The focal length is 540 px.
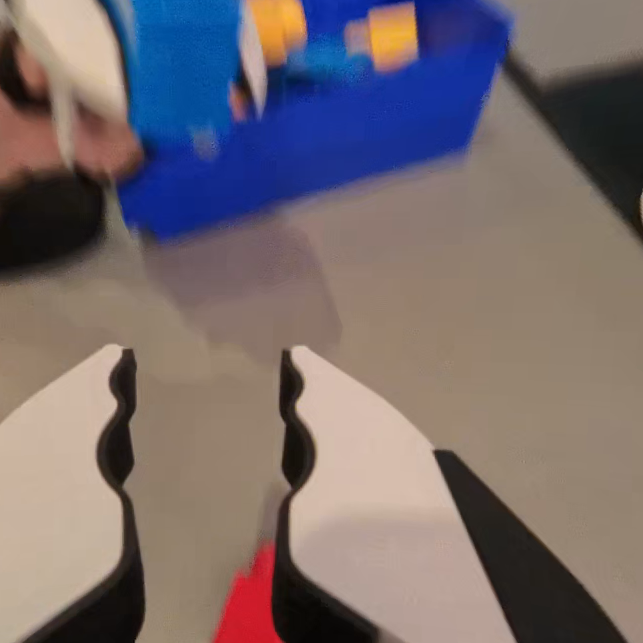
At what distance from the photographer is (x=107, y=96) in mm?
158

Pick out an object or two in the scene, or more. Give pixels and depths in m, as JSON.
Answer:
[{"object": "blue bin", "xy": [370, 150], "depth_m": 0.447}]

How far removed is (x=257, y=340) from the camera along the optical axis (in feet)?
1.24

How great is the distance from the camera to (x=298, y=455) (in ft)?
0.32

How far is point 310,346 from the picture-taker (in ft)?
1.23

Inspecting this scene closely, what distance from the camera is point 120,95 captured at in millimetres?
158

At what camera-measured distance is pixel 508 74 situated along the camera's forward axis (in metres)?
0.57

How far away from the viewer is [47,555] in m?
0.07
